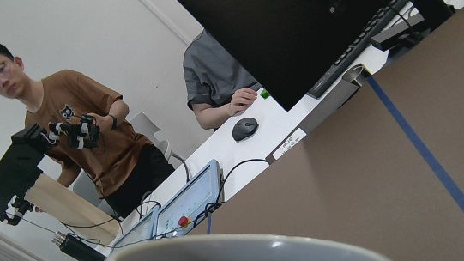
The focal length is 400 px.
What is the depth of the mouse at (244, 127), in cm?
127.4
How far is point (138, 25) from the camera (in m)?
2.551
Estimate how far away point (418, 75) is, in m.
0.568
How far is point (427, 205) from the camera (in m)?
0.427
